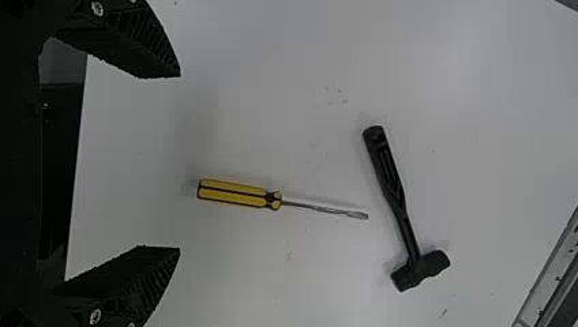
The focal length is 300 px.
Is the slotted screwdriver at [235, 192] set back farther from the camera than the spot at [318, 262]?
No.
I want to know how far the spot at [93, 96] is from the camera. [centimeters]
About 24.1 cm.
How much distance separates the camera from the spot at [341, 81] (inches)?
About 11.1 in.
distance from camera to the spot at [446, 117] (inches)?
About 12.5 in.
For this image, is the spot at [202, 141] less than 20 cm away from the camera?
No.
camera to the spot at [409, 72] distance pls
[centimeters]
About 29.4 cm.
